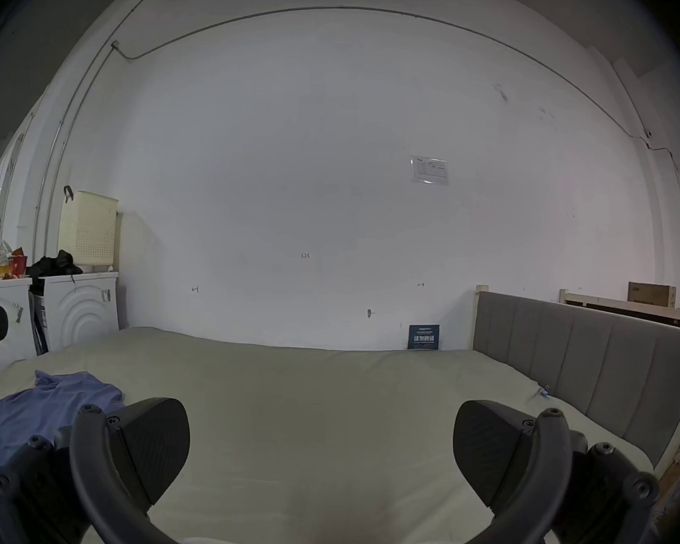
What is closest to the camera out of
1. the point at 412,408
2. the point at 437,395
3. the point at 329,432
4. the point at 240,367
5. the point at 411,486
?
the point at 411,486

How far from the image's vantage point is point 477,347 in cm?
104.4

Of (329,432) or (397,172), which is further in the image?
(397,172)

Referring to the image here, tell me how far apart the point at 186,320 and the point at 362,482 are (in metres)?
1.272

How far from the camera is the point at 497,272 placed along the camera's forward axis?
121.5 cm

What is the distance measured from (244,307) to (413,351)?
35.76 inches

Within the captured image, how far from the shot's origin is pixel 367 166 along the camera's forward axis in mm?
1192

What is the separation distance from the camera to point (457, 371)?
81.9 cm

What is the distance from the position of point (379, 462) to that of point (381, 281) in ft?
2.951

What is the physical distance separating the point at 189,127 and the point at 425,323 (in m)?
1.875

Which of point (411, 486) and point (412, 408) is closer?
point (411, 486)

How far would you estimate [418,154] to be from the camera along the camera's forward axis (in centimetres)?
119.9

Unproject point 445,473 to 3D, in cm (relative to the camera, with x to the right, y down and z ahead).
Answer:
(21.7, 38.9, 32.3)

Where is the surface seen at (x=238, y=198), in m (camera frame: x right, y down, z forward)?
(-0.542, -0.407, 1.175)

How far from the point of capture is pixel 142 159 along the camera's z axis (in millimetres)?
1148

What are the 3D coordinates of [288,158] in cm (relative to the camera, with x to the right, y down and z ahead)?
(-27.0, -62.0, 118.0)

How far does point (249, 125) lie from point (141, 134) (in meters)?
0.934

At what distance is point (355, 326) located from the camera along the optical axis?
1.195 metres

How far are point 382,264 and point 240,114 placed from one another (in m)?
1.238

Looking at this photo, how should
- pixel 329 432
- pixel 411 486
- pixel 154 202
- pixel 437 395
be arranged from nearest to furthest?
pixel 411 486 < pixel 329 432 < pixel 437 395 < pixel 154 202

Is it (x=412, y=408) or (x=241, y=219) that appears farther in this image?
(x=241, y=219)

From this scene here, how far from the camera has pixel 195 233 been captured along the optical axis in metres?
1.170

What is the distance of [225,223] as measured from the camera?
1174 millimetres
